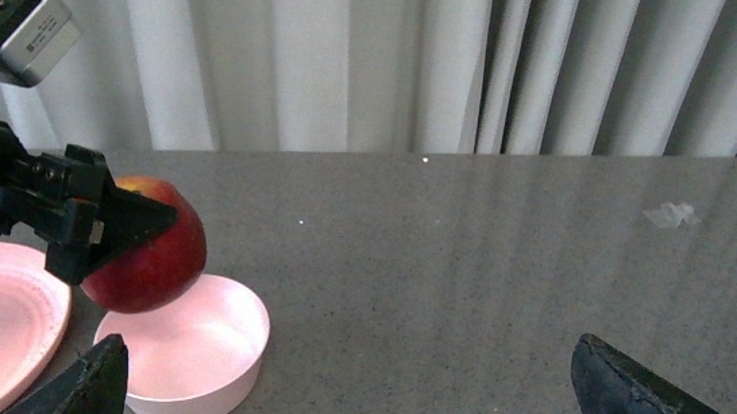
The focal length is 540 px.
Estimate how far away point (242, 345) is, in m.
0.424
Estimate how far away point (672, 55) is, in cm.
62.8
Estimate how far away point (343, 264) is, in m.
0.520
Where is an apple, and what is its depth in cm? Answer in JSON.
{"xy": [153, 273], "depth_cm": 32.8}
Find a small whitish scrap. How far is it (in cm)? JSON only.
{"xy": [670, 215], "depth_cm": 60.0}
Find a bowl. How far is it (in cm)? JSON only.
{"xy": [195, 349], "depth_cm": 42.4}
